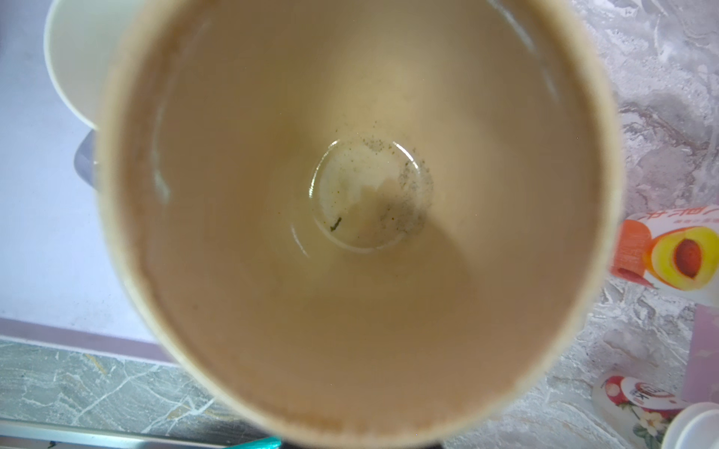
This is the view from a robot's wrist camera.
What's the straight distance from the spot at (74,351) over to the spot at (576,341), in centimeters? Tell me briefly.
44.3 cm
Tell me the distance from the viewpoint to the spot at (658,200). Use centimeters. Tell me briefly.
25.5 cm or so.
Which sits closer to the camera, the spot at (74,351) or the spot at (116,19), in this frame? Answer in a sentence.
The spot at (116,19) is closer to the camera.
